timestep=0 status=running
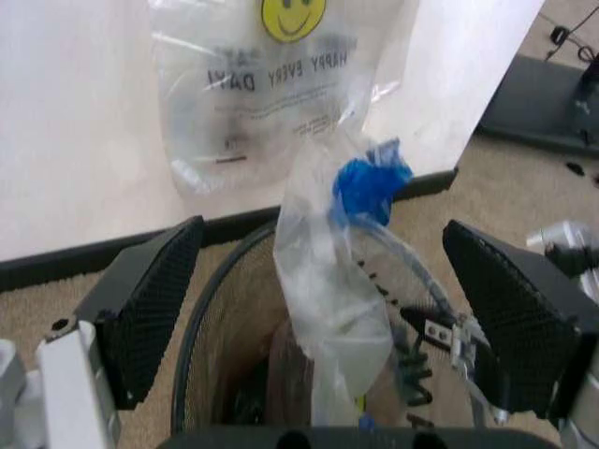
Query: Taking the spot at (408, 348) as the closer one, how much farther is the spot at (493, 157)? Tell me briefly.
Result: Close to 62.8 cm.
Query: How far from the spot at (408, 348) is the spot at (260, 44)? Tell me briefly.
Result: About 28.8 cm.
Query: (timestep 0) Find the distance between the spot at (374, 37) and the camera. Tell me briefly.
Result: Roughly 44.5 cm.
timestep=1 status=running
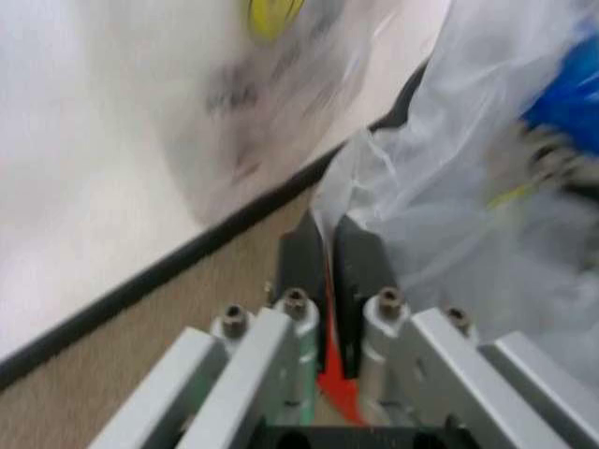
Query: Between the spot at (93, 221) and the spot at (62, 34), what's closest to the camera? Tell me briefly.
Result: Going with the spot at (62, 34).
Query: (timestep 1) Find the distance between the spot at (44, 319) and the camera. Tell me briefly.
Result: 45.4 cm, roughly.
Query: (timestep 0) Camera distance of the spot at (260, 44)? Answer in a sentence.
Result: The spot at (260, 44) sits about 33.2 cm away.
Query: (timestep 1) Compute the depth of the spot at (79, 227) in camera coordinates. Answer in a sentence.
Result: The depth is 39.3 cm.
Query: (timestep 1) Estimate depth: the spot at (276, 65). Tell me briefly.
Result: Depth: 32.5 cm.
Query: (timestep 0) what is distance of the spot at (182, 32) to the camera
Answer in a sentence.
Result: The camera is 30.1 cm from the spot at (182, 32).
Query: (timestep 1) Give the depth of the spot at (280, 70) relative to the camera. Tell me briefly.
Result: Roughly 33.2 cm.
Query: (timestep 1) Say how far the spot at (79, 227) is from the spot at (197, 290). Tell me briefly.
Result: Best guess: 20.9 cm.
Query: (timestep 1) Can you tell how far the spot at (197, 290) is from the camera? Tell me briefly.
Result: Roughly 55.5 cm from the viewpoint.
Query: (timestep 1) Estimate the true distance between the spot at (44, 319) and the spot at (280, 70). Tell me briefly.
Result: About 44.7 cm.
